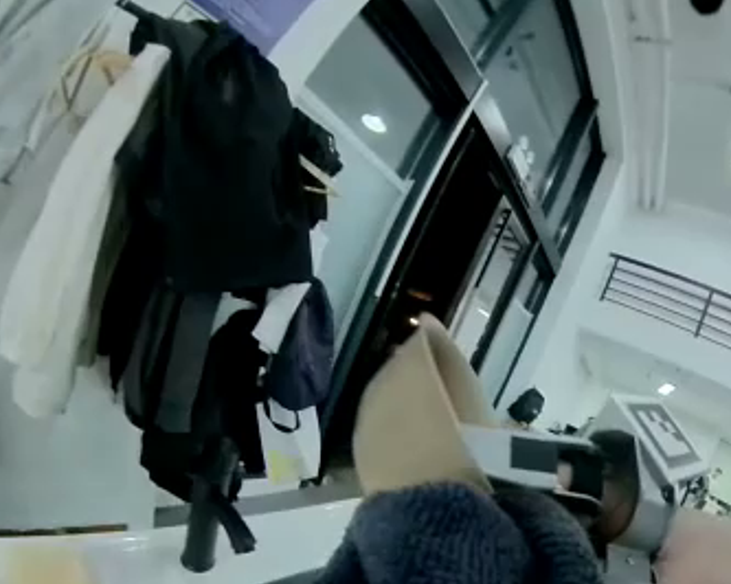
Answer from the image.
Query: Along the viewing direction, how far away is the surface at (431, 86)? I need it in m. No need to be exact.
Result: 1.9 metres
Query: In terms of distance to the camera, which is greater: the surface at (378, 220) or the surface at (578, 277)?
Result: The surface at (578, 277)
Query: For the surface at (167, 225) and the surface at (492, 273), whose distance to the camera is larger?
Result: The surface at (492, 273)
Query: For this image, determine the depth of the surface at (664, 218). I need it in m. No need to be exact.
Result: 3.8 metres
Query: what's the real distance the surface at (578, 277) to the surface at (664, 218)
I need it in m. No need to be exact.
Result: 2.2 metres
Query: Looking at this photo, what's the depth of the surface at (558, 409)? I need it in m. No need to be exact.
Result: 4.1 metres
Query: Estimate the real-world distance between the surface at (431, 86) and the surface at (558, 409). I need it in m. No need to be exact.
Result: 4.4 metres
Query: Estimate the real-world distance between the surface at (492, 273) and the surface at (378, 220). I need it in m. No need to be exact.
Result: 1.3 metres
